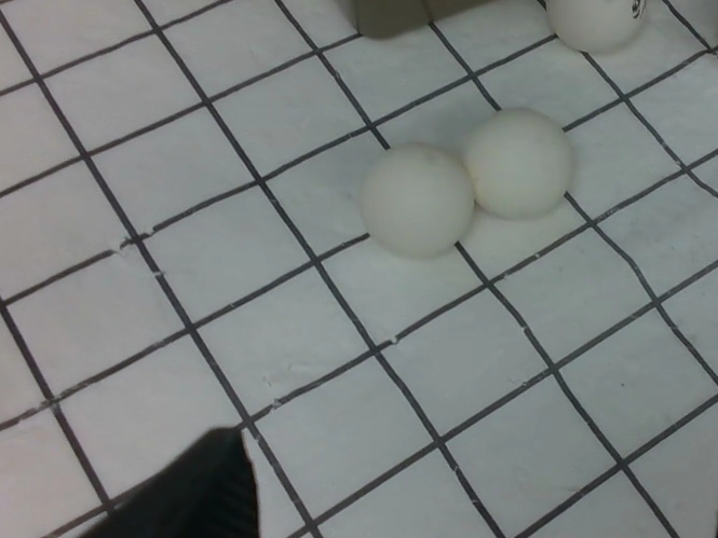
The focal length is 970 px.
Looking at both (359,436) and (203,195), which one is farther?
(203,195)

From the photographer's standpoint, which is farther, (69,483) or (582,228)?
(582,228)

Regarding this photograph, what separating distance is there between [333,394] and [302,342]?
0.02 m

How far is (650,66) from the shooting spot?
0.39 m

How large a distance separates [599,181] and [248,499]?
0.28 m

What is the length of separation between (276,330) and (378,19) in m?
0.12

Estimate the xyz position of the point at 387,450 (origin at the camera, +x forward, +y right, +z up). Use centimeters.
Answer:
(31.7, 0.9, -5.9)

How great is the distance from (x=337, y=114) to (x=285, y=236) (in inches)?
2.19

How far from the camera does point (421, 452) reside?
317 mm

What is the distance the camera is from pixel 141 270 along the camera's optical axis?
1.132ft

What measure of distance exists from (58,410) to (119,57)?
0.458 feet

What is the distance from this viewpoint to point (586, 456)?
0.32 metres

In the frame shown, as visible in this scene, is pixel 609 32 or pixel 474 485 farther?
pixel 609 32

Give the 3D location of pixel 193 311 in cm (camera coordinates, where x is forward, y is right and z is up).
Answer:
(33.8, -5.5, -1.4)

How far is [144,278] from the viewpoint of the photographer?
1.128 feet

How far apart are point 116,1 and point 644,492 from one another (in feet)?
0.89

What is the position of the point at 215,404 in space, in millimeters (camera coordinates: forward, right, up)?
(324, -46, -44)

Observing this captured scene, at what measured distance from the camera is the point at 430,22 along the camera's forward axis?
39.4cm

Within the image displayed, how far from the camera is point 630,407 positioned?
324 mm

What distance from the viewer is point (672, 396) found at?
0.33 m

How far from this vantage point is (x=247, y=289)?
1.122 feet
